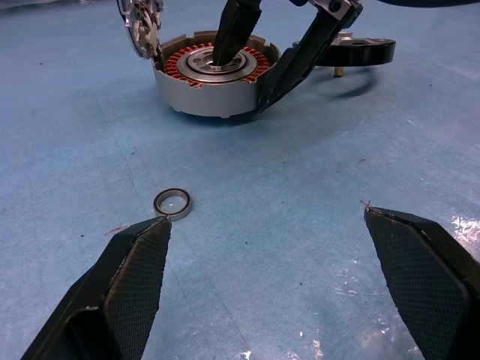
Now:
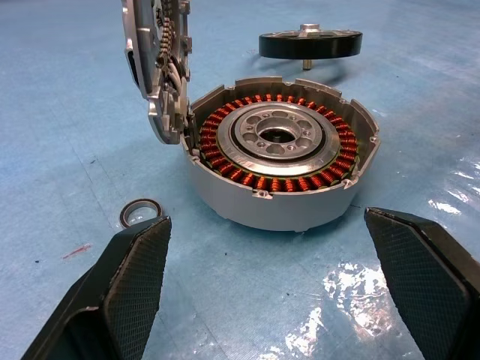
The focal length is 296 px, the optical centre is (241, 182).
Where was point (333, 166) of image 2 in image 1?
moved
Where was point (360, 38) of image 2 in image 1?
[393, 46]
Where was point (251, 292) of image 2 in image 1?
[267, 278]
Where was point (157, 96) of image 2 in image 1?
moved
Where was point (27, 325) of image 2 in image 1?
hidden
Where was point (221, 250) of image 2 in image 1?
[242, 239]
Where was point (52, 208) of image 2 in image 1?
[96, 192]
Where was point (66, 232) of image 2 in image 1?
[107, 212]
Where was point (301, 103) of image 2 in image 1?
moved
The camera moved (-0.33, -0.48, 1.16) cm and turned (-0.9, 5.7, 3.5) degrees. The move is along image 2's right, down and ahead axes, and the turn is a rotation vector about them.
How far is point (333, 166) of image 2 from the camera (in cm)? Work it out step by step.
Same point in image 1: it moved, so can't triangulate
Estimated depth ≈ 13.1 cm
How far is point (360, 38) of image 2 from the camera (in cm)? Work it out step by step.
Same point in image 1: (393, 46)
Lens distortion: small
With the camera's turn undone = (393, 46) rotated by (0.9, -5.7, -3.5) degrees = (350, 38)
Disparity in x = 350 - 360 = -10 px
Pixels from centre = 350 - 241 = 109 px
Depth = (focal length * move right - pixels from centre * move ahead) / disparity = (296 * (-0.33) - 109 * 1.16) / (-10) = (-97.68 - 126.44) / (-10) = -224.12 / (-10) = 22.4 cm
